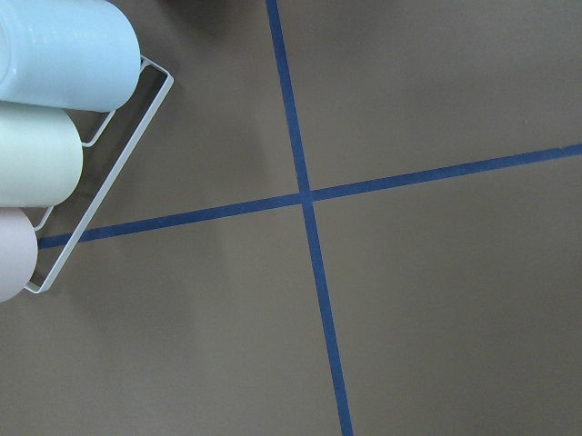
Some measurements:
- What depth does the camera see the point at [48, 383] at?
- 38.7 centimeters
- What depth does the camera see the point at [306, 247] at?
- 38.6 centimeters
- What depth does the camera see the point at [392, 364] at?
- 38.6 centimeters
